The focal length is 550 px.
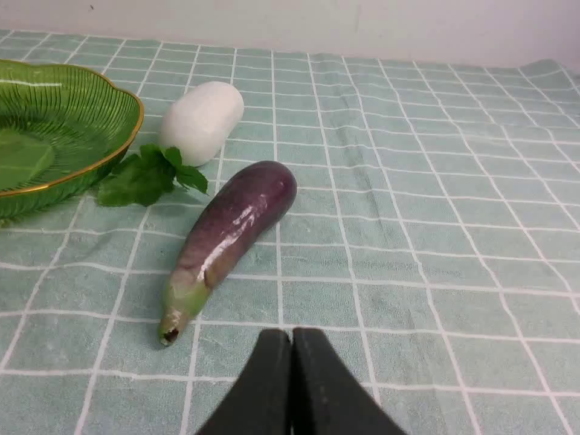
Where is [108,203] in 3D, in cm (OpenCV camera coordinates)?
(-13.3, -1.0, 39.8)

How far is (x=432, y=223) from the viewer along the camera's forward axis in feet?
1.394

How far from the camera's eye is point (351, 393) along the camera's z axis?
3.43 inches

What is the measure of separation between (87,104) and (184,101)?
0.102 metres

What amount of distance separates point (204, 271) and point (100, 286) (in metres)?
0.070

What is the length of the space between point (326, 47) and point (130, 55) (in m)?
0.257

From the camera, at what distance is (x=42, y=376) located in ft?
0.897

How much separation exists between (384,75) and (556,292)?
400mm

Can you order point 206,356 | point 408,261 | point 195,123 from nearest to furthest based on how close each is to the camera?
point 206,356 < point 408,261 < point 195,123

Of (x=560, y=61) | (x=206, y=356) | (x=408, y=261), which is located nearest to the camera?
(x=206, y=356)

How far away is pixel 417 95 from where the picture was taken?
651 millimetres

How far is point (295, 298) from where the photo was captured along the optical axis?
339 millimetres

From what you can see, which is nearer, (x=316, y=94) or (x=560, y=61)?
(x=316, y=94)

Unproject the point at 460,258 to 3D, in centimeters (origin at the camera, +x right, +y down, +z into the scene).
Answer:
(12.0, 2.9, 39.1)

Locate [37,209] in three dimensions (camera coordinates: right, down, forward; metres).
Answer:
(-0.179, -0.006, 0.386)

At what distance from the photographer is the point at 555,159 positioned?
539 mm

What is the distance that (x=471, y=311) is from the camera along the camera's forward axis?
13.58 inches

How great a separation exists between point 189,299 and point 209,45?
1.675ft

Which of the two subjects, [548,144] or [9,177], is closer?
[9,177]

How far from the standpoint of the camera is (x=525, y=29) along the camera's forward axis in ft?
2.428

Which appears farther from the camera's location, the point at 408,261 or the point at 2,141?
the point at 2,141

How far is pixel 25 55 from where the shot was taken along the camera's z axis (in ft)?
2.090

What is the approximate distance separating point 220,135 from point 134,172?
0.274 ft
